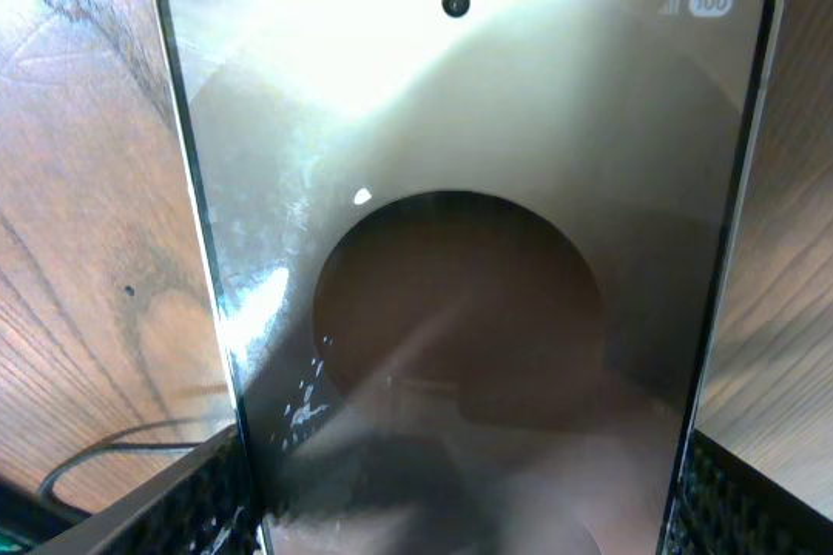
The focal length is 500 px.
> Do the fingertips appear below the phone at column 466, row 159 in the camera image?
Yes
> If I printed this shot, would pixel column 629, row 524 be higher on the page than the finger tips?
No
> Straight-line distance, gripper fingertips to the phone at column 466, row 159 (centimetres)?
Around 5.5 centimetres
